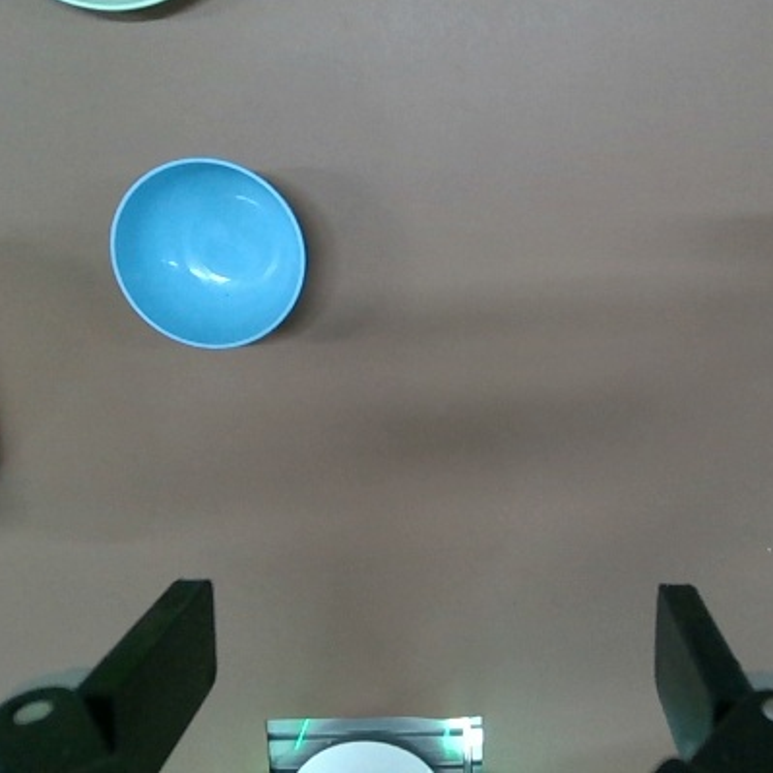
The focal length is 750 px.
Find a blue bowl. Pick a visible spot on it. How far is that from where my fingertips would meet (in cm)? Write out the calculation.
Where the fingertips would meet: at (439, 600), depth ≈ 16.4 cm
Blue bowl: at (206, 245), depth ≈ 55.8 cm
Ahead = object depth - fingertip depth = 55.8 - 16.4 = 39.4 cm
Right of the fingertips ≈ -19.9 cm
Down from the fingertips ≈ -11.5 cm
Total distance = sqrt(ahead^2 + right^2 + down^2) = sqrt(39.4^2 + (-19.9)^2 + (-11.5)^2) = 45.6 cm
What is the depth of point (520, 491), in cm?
63.3
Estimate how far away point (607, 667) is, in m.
0.678
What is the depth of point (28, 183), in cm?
56.2
